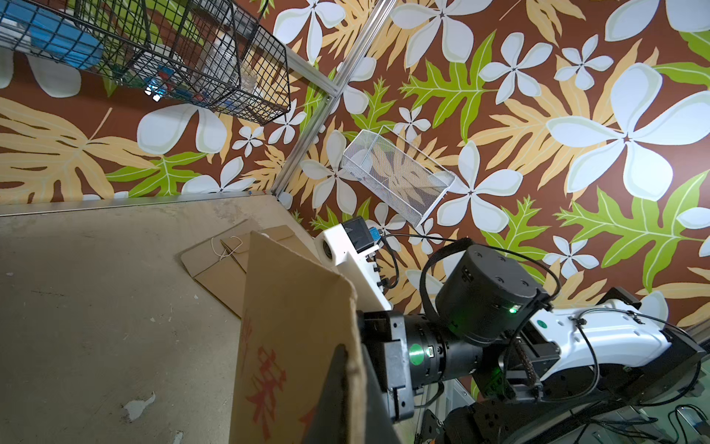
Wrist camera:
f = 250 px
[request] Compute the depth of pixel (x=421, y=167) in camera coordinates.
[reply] 28.4 inches.
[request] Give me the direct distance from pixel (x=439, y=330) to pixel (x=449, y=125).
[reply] 23.3 inches.
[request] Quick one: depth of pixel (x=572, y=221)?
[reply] 23.2 inches.
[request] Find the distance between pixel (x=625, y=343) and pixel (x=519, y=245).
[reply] 15.4 inches.
